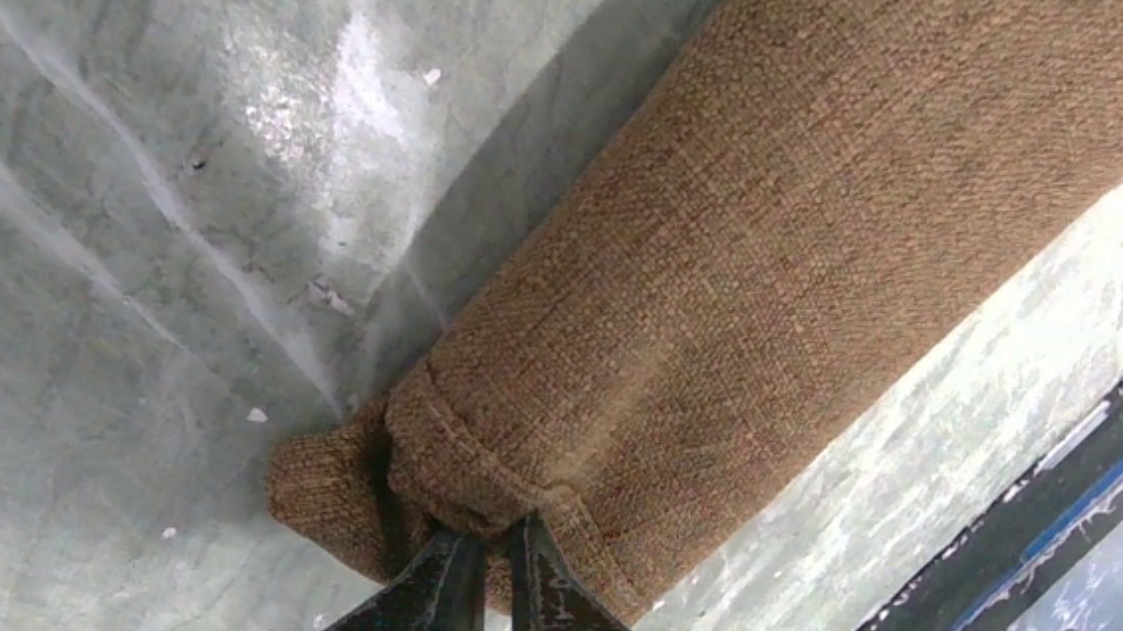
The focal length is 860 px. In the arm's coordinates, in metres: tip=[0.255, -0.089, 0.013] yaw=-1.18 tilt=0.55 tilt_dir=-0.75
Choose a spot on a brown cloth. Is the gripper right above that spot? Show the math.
Brown cloth: pixel (917, 92)
Spot straight below the gripper: (476, 493)
Error right in the picture ~ 0.052 m
Error up in the picture ~ 0.072 m
Picture right, in the arm's axes = (cos(yaw), sin(yaw)) = (cos(-1.18), sin(-1.18)) = (0.381, -0.925)
Picture up, in the arm's axes = (-sin(yaw), cos(yaw)) = (0.925, 0.381)
Move = error right * picture right + error up * picture up = 0.052 * (0.381, -0.925) + 0.072 * (0.925, 0.381) = (0.086, -0.021) m
Target = tip + move = (0.255, -0.089) + (0.086, -0.021) = (0.341, -0.110) m
Distance to move = sqrt(0.086**2 + (-0.021)**2) = 0.089 m
Lined up (within 0.02 m)? 0.089 >= 0.02, so no
